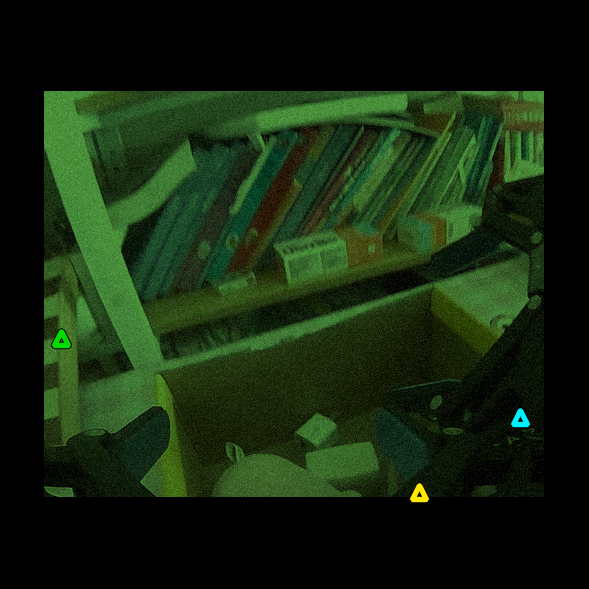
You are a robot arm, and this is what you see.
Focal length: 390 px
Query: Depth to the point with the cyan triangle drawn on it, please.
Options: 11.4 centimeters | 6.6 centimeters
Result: 11.4 centimeters
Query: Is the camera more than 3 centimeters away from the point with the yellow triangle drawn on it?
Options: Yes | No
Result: Yes
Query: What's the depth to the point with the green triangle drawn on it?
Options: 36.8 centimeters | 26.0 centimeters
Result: 36.8 centimeters
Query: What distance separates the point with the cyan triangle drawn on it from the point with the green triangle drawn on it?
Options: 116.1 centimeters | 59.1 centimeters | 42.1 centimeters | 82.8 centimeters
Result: 42.1 centimeters
